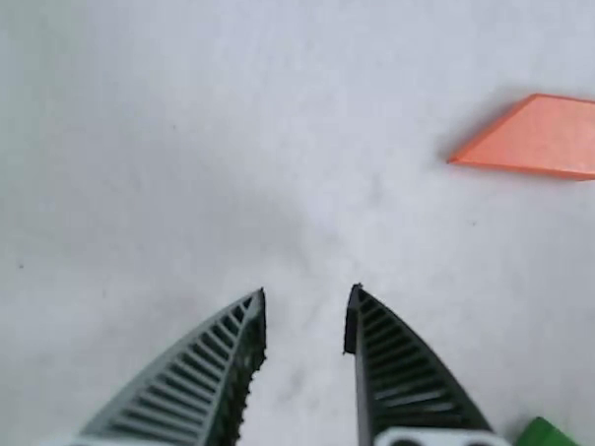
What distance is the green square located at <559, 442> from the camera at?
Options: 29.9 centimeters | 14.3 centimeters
14.3 centimeters

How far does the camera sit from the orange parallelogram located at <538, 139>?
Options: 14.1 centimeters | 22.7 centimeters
14.1 centimeters

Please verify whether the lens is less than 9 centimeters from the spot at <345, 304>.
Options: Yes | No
No

